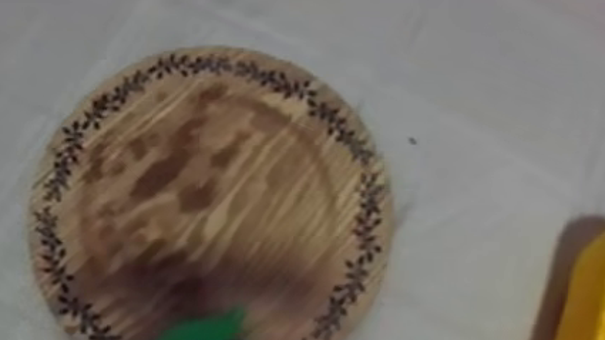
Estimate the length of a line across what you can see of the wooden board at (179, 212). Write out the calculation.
Actual size ~ 30.4 cm
Edges: (30, 212), (392, 212)
Size in the image = 392 - 30 = 362 px
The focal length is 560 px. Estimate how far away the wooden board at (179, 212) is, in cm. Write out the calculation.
Distance = focal length * actual size / size in the image = 560 * 30.4 / 362 = 47.0 cm
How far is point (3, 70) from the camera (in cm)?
49.0
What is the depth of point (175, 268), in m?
0.444
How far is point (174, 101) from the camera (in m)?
0.473
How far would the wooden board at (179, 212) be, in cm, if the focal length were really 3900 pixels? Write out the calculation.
Distance = focal length * actual size / size in the image = 3900 * 30.4 / 362 = 327.5 cm
